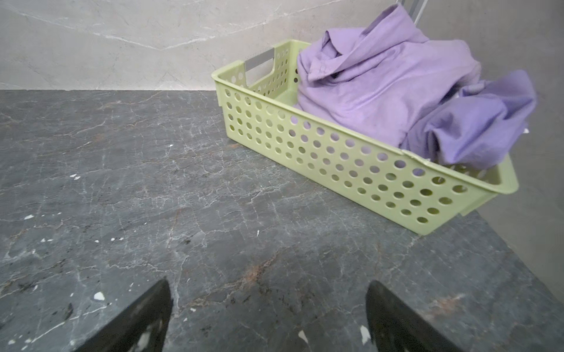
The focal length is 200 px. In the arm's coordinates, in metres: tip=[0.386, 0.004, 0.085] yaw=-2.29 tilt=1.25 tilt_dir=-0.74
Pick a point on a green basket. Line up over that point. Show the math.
Green basket: pixel (418, 192)
Where the gripper would land: (262, 324)
Error right in the image ≈ 0.137 m
Error up in the image ≈ 0.082 m
Image right, in the arm's axes = (cos(yaw), sin(yaw)) = (cos(-2.29), sin(-2.29)) = (-0.659, -0.752)
Image up, in the arm's axes = (-sin(yaw), cos(yaw)) = (0.752, -0.659)
Move = error right × image right + error up × image up = 0.137 × (-0.659, -0.752) + 0.082 × (0.752, -0.659) = (-0.029, -0.157) m
Goal = tip + move = (0.386, 0.004) + (-0.029, -0.157) = (0.357, -0.153) m
Distance to move = √((-0.029)² + (-0.157)²) = 0.160 m
Already lined up (within 0.02 m)? 0.160 ≥ 0.02, so no
